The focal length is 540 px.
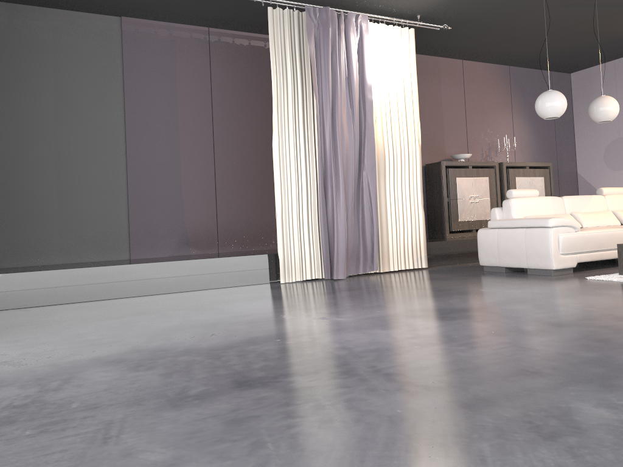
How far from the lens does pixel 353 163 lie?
575 centimetres

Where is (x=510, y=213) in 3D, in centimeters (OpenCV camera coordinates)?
(208, 7, 564)

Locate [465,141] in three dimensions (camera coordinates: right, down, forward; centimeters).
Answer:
(234, -100, 822)

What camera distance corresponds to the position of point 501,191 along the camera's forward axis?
806 centimetres

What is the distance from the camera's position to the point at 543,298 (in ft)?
11.9

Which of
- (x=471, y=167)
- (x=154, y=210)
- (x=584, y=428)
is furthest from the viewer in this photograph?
(x=471, y=167)

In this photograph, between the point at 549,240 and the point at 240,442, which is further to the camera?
the point at 549,240

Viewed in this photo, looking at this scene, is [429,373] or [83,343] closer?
[429,373]

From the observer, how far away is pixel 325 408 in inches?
65.9

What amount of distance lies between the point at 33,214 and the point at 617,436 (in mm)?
5522

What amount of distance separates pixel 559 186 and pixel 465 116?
2.30 metres

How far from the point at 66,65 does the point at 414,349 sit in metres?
5.01

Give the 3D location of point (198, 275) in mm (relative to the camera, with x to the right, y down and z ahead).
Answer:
(-1093, 661, 5217)

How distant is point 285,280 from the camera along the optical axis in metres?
5.49

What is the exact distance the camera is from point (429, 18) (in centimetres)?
651

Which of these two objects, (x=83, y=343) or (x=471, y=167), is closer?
(x=83, y=343)

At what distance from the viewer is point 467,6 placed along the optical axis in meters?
6.20

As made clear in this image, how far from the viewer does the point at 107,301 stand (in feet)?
15.3

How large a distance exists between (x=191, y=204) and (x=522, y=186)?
4.97m

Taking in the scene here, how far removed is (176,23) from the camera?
627cm

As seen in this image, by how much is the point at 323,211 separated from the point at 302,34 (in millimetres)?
1900

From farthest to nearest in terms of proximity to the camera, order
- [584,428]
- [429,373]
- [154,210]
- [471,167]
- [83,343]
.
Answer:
[471,167] → [154,210] → [83,343] → [429,373] → [584,428]

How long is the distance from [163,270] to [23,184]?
1799 mm
